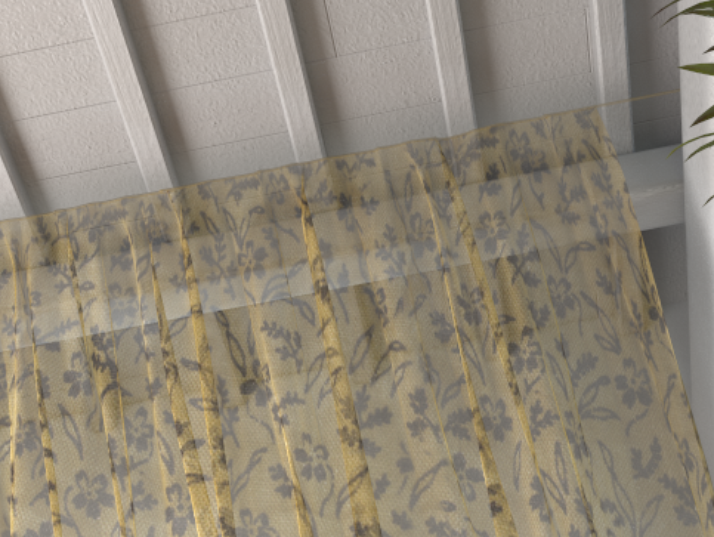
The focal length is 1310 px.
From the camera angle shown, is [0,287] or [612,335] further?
[0,287]

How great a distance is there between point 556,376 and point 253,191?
3140 millimetres

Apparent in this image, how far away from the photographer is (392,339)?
425 inches

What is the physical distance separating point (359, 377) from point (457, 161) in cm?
202

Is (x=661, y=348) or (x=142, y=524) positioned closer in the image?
(x=661, y=348)

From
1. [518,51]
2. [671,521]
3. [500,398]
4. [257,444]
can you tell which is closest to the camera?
[518,51]

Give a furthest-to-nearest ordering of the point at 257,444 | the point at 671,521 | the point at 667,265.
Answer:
the point at 257,444 > the point at 671,521 > the point at 667,265

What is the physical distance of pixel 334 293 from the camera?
448 inches

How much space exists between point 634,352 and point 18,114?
7.46 metres

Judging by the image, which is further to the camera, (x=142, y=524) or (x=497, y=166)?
(x=142, y=524)

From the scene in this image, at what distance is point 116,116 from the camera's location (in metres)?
3.56

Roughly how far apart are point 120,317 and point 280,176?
1937 mm

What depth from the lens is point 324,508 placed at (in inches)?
434

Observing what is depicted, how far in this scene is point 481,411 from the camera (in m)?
10.6

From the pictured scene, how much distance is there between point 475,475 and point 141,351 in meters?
3.29

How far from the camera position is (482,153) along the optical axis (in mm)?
10831

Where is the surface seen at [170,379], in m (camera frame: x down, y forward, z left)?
(1.50, 17.95, 2.54)

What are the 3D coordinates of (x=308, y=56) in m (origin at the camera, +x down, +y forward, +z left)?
(-0.57, 3.49, 0.13)

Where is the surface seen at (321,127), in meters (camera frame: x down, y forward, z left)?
(-0.39, 3.64, 0.10)

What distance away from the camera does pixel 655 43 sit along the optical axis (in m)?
3.56

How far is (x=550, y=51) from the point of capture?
3.54 metres

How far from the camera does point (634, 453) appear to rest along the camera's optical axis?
33.2 ft

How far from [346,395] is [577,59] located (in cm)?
1435
